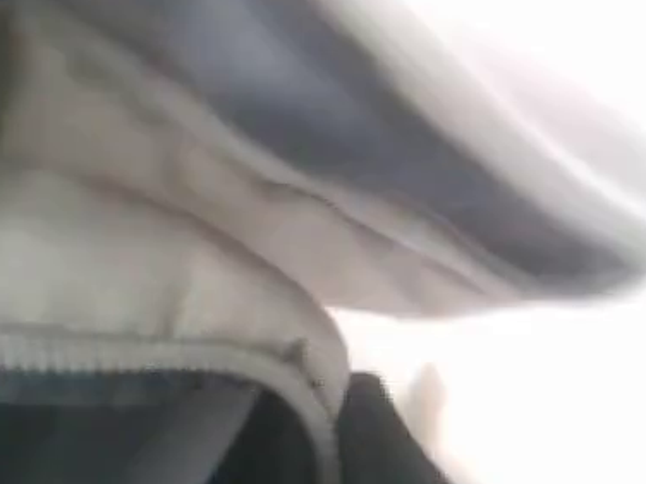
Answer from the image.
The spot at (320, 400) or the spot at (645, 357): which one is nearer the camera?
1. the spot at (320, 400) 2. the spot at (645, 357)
1. the spot at (320, 400)
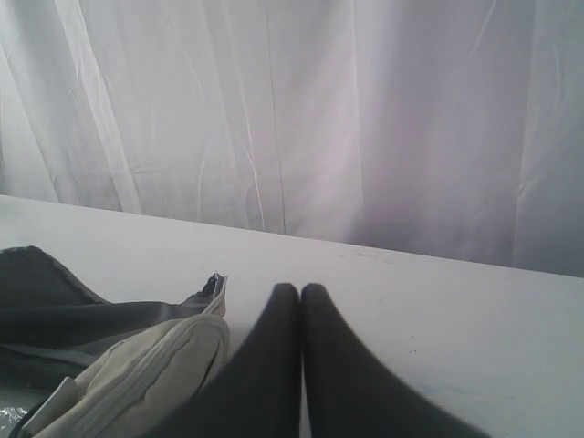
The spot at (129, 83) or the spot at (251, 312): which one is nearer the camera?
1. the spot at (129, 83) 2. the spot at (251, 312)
2. the spot at (251, 312)
